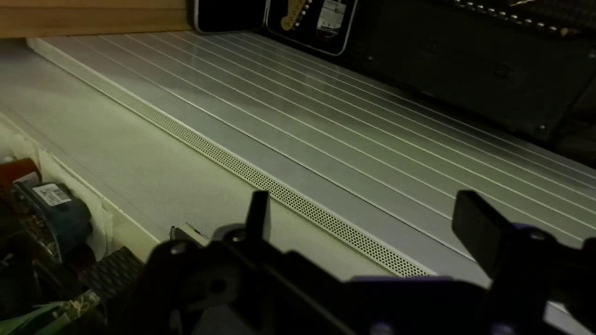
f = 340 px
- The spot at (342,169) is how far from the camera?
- 644mm
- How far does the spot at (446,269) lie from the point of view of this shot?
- 476mm
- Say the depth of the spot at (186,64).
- 949mm
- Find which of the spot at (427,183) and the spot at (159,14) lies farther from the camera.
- the spot at (159,14)
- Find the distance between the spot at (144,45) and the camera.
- 1014mm
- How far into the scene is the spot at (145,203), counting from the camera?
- 524mm
